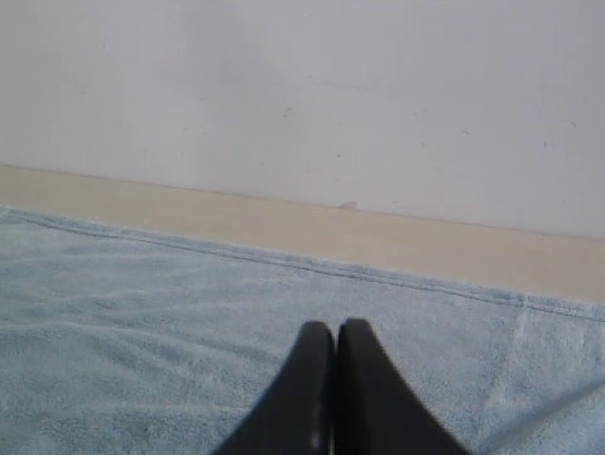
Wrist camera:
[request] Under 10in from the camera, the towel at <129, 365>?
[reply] No
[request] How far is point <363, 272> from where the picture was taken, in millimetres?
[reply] Around 590mm
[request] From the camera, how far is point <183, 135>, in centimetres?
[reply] Around 77.9cm
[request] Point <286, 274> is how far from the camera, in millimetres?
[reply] Around 593mm
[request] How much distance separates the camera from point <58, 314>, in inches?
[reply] Around 21.5in
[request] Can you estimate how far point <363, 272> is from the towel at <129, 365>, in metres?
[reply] Around 0.224m
